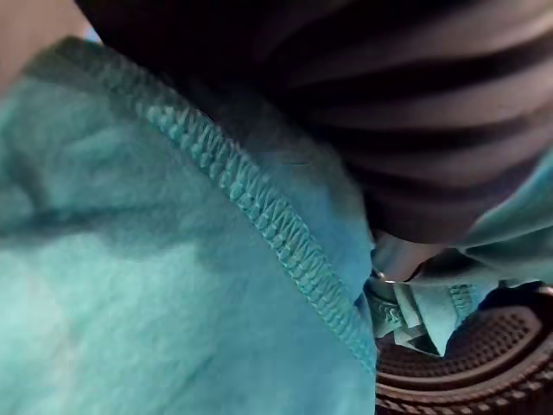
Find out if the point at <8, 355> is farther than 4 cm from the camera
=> Yep
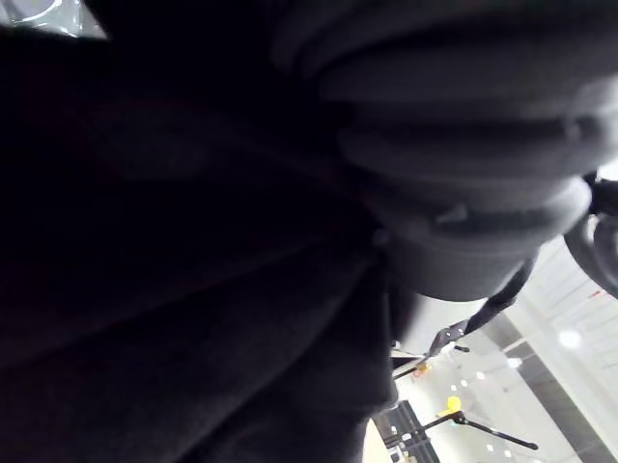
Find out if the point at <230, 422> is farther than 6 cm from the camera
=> Yep
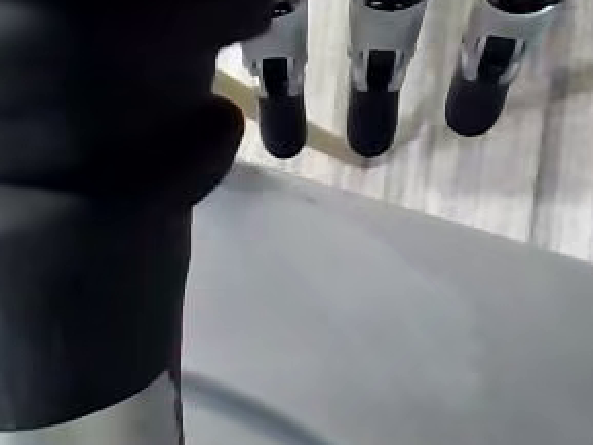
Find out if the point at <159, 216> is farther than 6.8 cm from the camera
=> Nope
